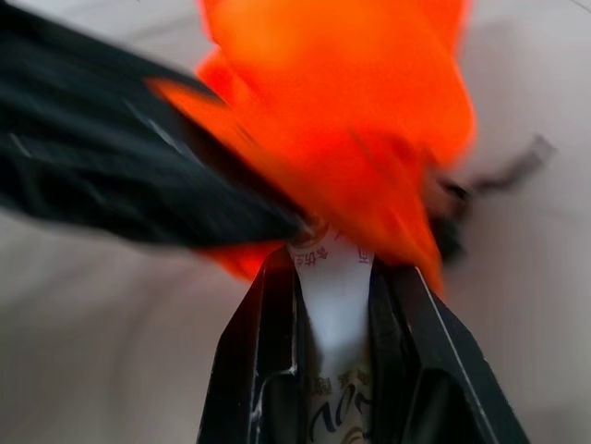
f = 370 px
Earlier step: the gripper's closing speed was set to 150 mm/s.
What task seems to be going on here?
Gripping and moving a printed white item

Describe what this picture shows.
Black gripper jaws hold a white item with printed markings, next to bright orange material and a dark, shiny object, above a pale surface.

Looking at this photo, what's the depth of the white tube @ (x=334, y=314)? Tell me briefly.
From the viewpoint of this photo, the white tube @ (x=334, y=314) is 6.9 cm away.

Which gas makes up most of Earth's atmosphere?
Nitrogen makes up most of Earth's atmosphere.

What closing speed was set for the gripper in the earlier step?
The closing speed was set to 150 mm/s.

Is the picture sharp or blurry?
The picture is blurry, with motion blur visible in much of it.

